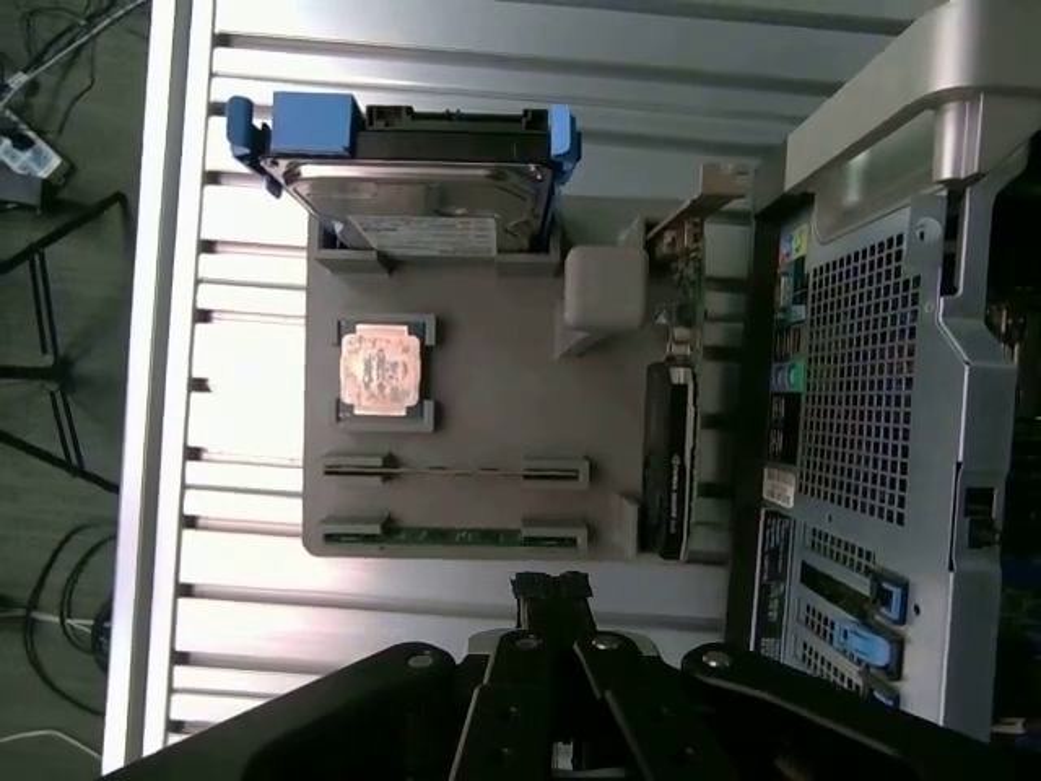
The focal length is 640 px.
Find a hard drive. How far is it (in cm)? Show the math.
Position in the image: (402, 183)
Endpoints: (255, 169), (559, 187)
Apparent size = √((559 - 255)² + (187 - 169)²) = 305 px
Physical size ≈ 10.9 cm
Depth = focal length · physical size / apparent size = 640 · 10.9 / 305 = 22.9 cm
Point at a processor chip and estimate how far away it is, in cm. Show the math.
Position in the image: (381, 358)
Endpoints: (380, 324), (380, 415)
Apparent size = 415 - 324 = 91 px
Physical size ≈ 5.0 cm
Depth = focal length · physical size / apparent size = 640 · 5.0 / 91 = 35.2 cm
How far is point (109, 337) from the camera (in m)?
1.18
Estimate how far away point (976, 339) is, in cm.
21.3
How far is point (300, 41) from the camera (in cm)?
36.9
